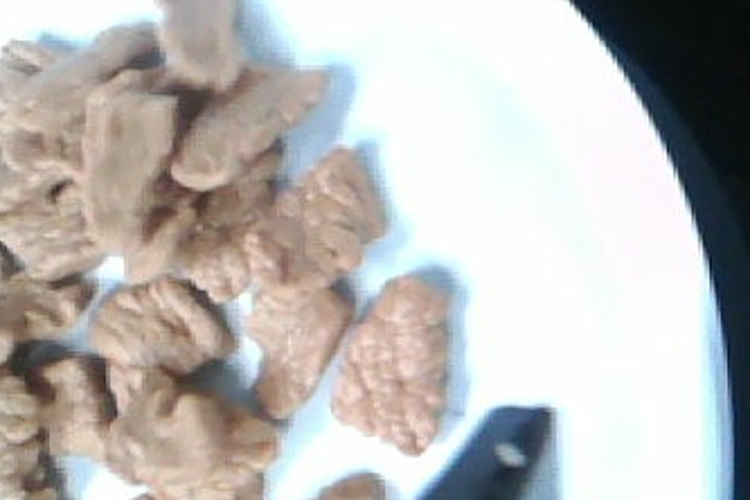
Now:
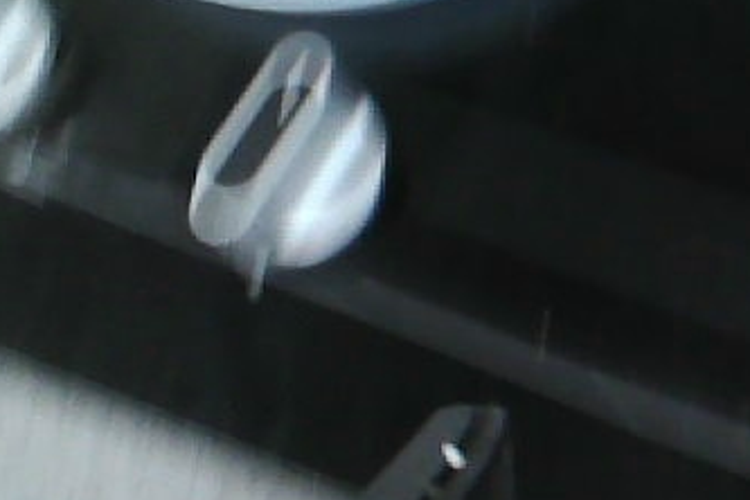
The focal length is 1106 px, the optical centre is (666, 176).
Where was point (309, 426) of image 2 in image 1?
out of view
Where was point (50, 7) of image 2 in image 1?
out of view
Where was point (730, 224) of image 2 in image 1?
out of view
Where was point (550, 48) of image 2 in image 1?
out of view
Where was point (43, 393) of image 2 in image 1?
out of view
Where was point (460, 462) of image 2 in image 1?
on the gripper
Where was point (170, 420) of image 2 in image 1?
out of view
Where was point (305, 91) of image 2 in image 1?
out of view
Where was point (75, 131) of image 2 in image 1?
out of view
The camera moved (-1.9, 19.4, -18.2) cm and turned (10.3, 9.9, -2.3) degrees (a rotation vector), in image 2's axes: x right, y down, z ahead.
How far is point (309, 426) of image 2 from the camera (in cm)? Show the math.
Same point in image 1: out of view, so can't triangulate
Estimated depth ≈ 26.8 cm
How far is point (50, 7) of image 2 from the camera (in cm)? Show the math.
Same point in image 1: out of view, so can't triangulate
Estimated depth ≈ 30.6 cm
